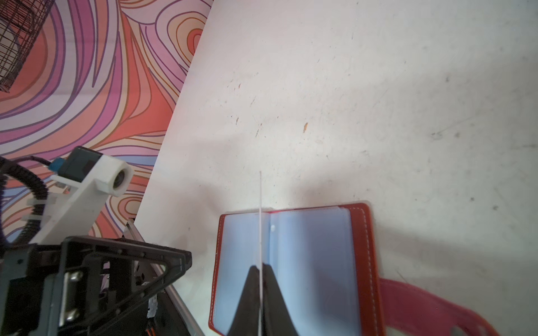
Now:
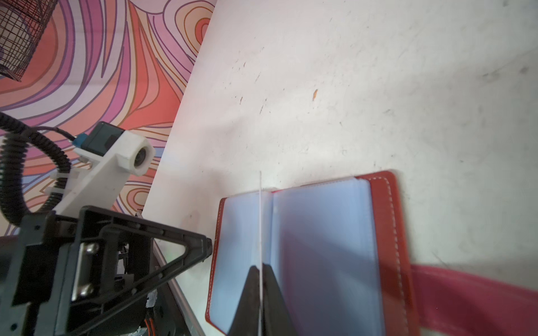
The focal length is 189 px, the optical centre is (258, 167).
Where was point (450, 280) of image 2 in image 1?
[406, 290]
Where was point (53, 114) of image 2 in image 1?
[42, 124]
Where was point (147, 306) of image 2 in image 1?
[148, 316]
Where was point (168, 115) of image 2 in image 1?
[160, 124]
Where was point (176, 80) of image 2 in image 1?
[168, 90]
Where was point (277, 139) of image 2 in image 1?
[272, 163]
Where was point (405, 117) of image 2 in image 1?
[377, 158]
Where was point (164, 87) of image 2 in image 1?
[156, 96]
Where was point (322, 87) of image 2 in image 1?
[312, 122]
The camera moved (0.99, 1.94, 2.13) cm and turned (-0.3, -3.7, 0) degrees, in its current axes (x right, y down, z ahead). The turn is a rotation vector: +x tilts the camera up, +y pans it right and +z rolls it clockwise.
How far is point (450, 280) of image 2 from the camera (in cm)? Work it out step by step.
Same point in image 1: (406, 290)
Lens distortion: small, but non-square pixels can throw off triangulation
Depth ≈ 7.2 cm
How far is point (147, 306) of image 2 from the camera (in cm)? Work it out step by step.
Same point in image 1: (148, 316)
Lens distortion: small, but non-square pixels can throw off triangulation
Depth ≈ 24.2 cm
